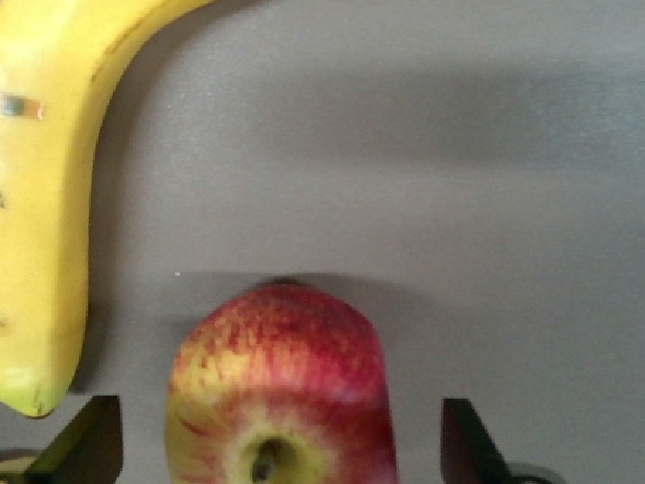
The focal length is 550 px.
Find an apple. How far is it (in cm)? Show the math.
Location: (282, 419)
Edges: (166, 419), (391, 419)
Span in the image = 391 - 166 = 225 px
Physical span ≈ 5.9 cm
Depth = focal length · physical span / span in the image = 550 · 5.9 / 225 = 14.4 cm
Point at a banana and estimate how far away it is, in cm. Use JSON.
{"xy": [91, 111], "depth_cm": 15.7}
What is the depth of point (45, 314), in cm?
16.5
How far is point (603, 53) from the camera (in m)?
0.174
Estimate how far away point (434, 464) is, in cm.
20.6
